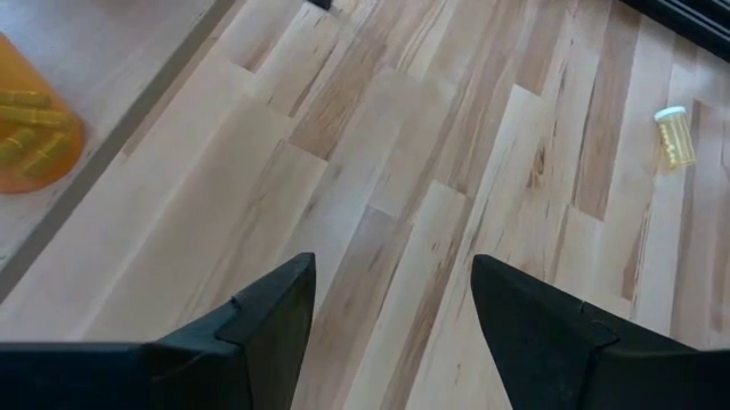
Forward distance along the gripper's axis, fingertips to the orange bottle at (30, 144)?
2.5 centimeters
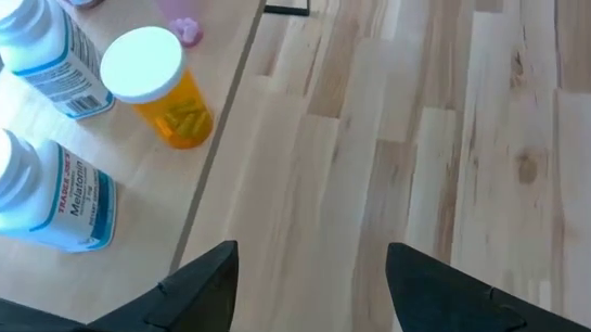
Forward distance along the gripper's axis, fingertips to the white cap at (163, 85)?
9.2 centimeters
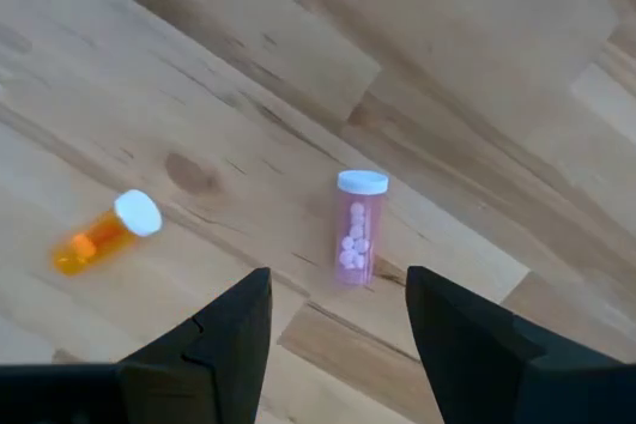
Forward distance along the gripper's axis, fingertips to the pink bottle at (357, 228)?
11.3 centimeters
